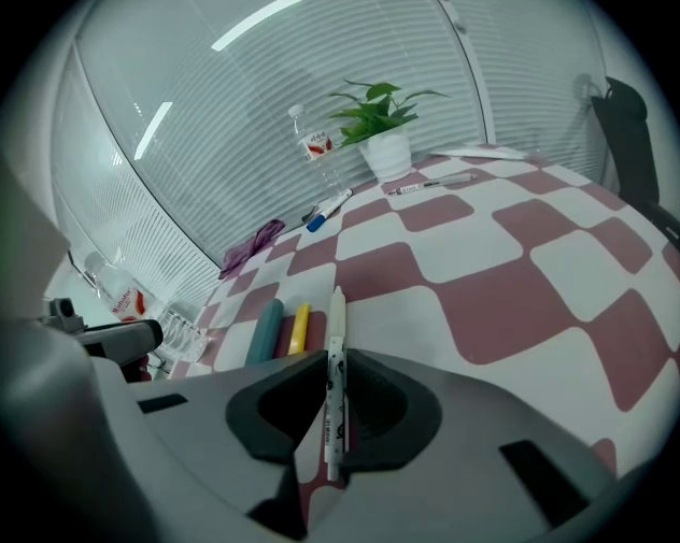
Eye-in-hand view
Can you tell how far the teal marker is from the camera? I need it in centimetres. Round it.
15 centimeters
At which pixel can you see a yellow marker, and how far away, in centimetres?
x=299, y=328, 14 centimeters
Give the pixel coordinates of a white pen.
x=338, y=315
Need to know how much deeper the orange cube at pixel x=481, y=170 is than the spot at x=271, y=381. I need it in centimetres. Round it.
No orange cube visible
